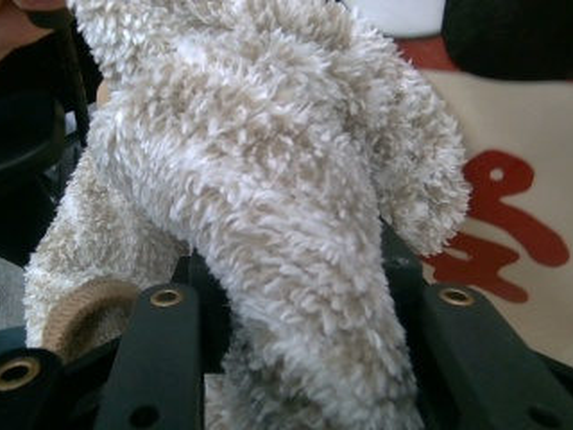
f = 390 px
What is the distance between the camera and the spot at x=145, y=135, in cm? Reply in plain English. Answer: 8.0 cm, roughly.
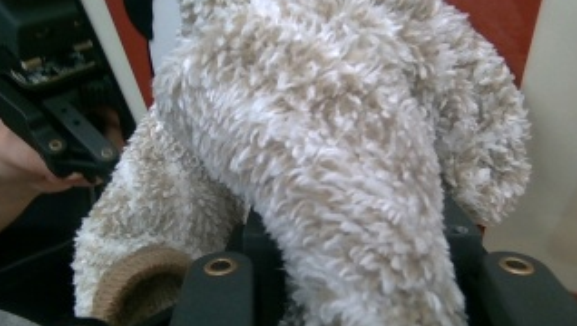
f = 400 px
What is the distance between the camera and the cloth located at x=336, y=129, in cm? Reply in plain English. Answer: 7.6 cm, roughly.
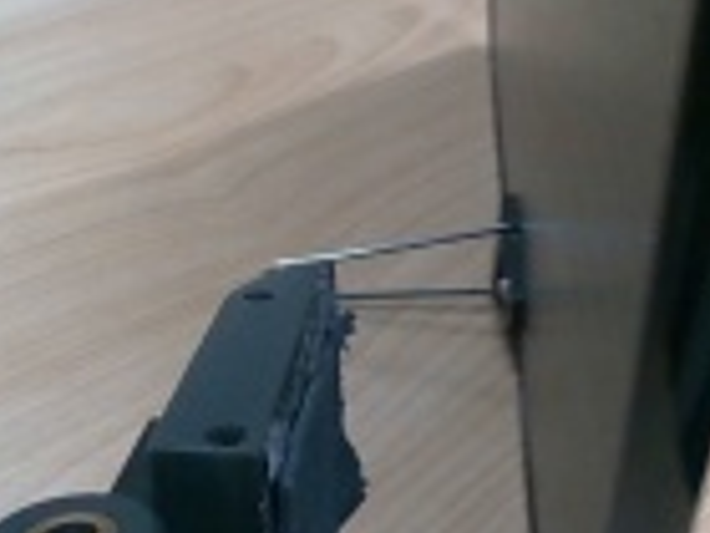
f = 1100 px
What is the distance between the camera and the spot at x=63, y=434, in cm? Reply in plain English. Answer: 26.1 cm, roughly.
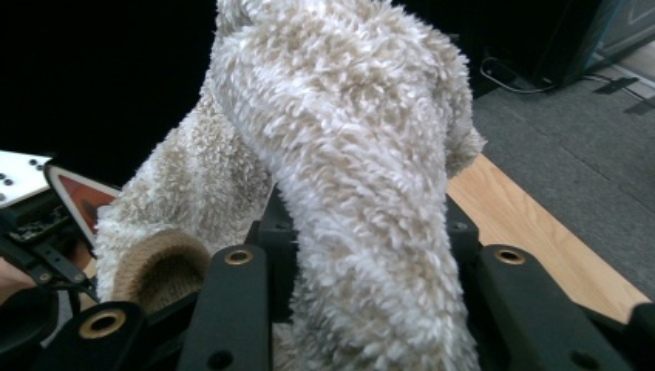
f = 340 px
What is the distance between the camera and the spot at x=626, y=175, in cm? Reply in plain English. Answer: 110.1 cm, roughly.
